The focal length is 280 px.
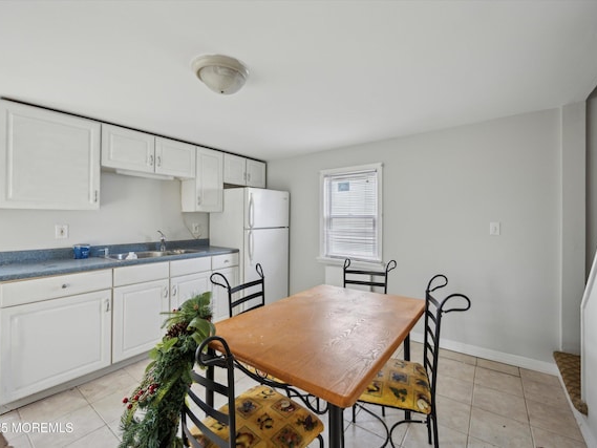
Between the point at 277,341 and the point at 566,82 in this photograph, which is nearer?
the point at 277,341

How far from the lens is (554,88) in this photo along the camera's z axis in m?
1.95

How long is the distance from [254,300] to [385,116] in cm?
258

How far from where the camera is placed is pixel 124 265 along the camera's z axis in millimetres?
2466

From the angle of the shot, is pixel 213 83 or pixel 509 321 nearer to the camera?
pixel 213 83

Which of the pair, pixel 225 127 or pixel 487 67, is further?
pixel 225 127

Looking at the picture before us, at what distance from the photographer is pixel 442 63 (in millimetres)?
1652

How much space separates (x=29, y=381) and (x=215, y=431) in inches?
71.3

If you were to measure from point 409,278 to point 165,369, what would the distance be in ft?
8.78

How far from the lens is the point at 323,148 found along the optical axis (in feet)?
11.8

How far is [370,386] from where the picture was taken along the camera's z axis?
4.68 ft

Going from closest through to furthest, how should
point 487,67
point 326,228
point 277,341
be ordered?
point 277,341, point 487,67, point 326,228

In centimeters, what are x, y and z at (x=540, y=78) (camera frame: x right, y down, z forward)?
(163, -98, 181)

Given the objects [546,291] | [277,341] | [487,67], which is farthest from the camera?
[546,291]

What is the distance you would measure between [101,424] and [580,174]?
13.1ft

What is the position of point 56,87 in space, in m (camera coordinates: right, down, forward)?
(-1.69, -0.95, 1.97)

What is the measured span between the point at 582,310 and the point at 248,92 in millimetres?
2687

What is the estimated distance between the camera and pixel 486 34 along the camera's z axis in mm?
1390

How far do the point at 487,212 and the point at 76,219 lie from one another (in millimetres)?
3933

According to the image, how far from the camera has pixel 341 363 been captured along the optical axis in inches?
44.2

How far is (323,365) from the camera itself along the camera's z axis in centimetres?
111

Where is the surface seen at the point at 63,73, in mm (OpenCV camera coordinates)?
(-1496, -958, 1803)

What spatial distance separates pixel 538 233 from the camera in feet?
7.72
